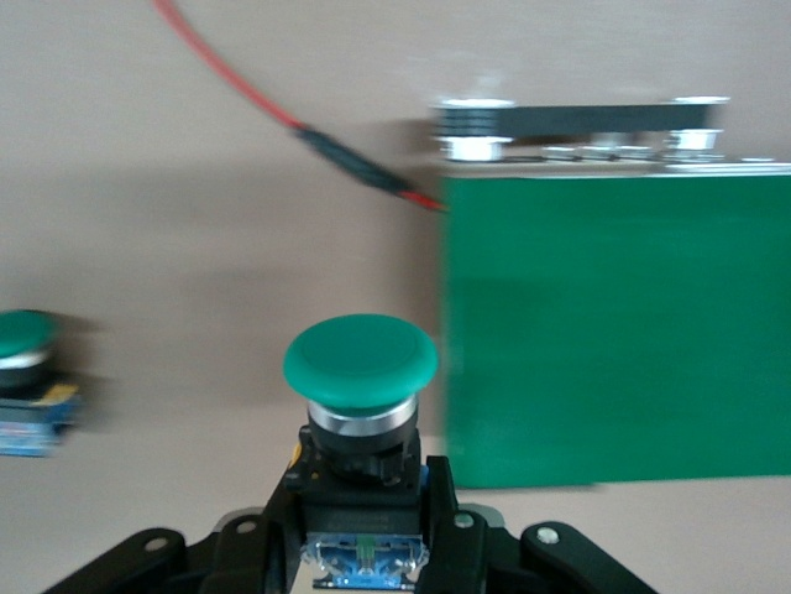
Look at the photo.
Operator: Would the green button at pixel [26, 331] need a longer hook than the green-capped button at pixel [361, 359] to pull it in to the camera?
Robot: yes
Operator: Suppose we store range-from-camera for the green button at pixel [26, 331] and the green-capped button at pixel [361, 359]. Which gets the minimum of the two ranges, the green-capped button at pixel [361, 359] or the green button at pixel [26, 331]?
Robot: the green-capped button
